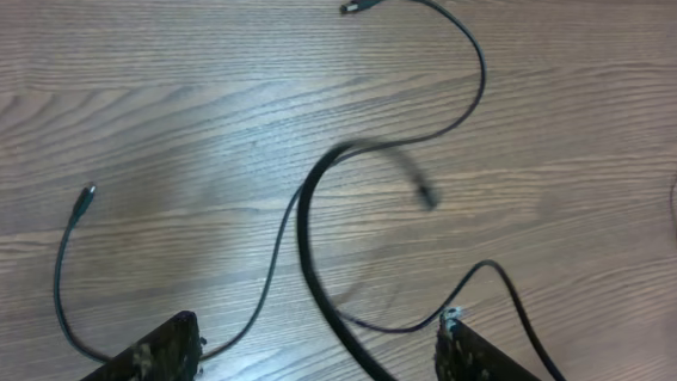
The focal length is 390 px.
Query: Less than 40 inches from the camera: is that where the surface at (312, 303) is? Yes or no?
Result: Yes
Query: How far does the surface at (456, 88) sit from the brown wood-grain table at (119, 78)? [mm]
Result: 364 millimetres
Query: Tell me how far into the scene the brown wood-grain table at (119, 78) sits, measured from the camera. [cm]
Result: 35.7 centimetres
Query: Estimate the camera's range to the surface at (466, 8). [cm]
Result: 46.7 centimetres
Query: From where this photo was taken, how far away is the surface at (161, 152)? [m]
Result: 0.371 metres
